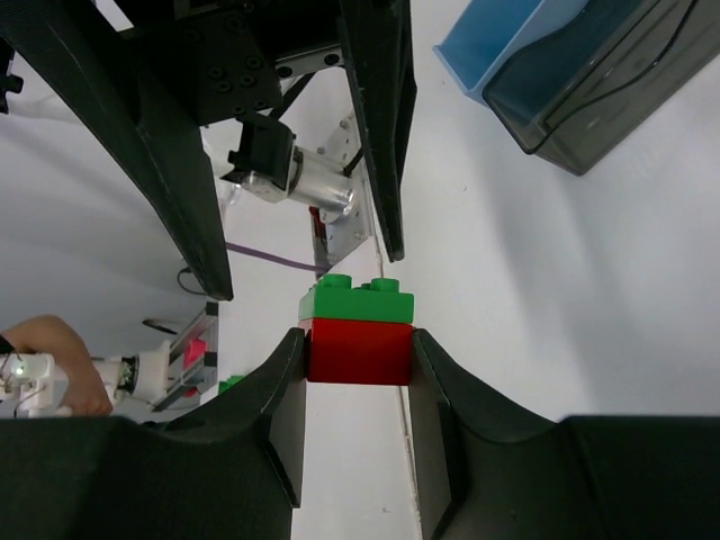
Q: Is point <666, 342> located more distant from the camera compared to point <568, 240>?
A: No.
Q: Checking: how far is point <524, 129> from my camera right now? No need to be exact.
A: Approximately 0.32 m.
Q: which of point <351, 462> and point <140, 230> does the camera see from farther away
A: Point <140, 230>.
Q: For the log: distance between point <140, 230> and point <524, 129>? No need to be exact.
A: Approximately 1.27 m.
Q: i need the depth for point <330, 272>
No need to be exact.
A: Approximately 0.58 m.
Q: How far is point <330, 272> to point <604, 172>? No need to be exact.
A: Approximately 0.35 m.
Q: the depth at point <604, 172>? No need to be exact.
A: Approximately 0.31 m.
